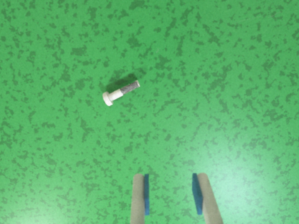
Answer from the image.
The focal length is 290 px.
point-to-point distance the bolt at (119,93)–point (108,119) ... 3.0 centimeters
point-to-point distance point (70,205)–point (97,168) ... 4.9 centimeters
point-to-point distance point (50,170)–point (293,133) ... 22.0 centimeters
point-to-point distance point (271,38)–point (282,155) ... 10.6 centimeters
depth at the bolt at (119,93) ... 23.6 centimeters
